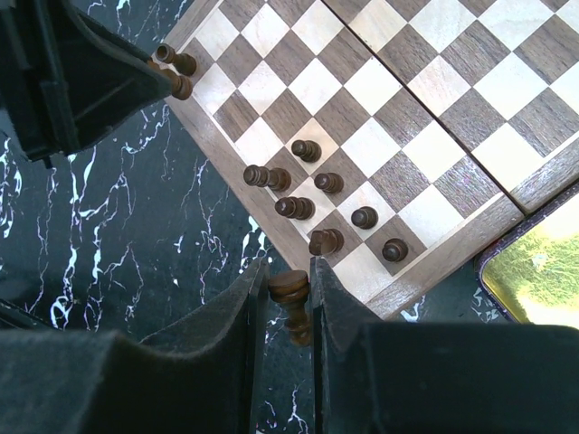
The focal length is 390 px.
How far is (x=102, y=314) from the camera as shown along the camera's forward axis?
1.305 feet

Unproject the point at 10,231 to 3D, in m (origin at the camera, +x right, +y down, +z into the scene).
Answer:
(-0.311, 0.017, 0.450)

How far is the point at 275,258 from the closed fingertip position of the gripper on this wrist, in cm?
17.4

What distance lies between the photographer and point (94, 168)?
39.9 cm

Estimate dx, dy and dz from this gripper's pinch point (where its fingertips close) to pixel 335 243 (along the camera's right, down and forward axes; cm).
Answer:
(3.1, -0.1, 11.0)

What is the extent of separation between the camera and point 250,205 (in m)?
0.303

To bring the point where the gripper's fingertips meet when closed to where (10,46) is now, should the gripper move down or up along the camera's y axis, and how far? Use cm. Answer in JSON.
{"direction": "up", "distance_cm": 8.7}

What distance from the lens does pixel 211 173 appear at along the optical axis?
34.6cm

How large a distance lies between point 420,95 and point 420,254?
0.342 feet

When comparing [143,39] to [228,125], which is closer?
[228,125]

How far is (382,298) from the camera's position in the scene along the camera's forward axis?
0.866 ft

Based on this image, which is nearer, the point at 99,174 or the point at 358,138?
the point at 358,138

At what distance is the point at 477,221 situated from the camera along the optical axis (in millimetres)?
239

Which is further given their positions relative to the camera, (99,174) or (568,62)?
(99,174)

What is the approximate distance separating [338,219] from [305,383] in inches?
5.49

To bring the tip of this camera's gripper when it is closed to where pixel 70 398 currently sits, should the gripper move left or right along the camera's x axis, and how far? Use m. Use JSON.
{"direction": "left", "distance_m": 0.017}

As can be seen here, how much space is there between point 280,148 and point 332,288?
19.8cm

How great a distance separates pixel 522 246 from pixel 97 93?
0.887 feet

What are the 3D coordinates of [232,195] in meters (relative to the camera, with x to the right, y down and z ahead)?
(-0.048, -0.018, 0.338)

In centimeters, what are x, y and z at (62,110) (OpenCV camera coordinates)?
(-10.8, -5.1, 19.3)

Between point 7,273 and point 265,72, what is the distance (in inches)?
14.91

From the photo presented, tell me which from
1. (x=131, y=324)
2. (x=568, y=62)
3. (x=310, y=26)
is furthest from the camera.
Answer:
(x=131, y=324)

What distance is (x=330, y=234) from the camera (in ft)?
0.837

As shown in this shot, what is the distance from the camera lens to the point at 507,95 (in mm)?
232

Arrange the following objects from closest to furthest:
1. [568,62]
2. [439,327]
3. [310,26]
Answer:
[439,327], [568,62], [310,26]

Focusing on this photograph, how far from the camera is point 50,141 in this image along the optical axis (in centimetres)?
20.0

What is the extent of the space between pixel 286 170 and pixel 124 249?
7.65 inches
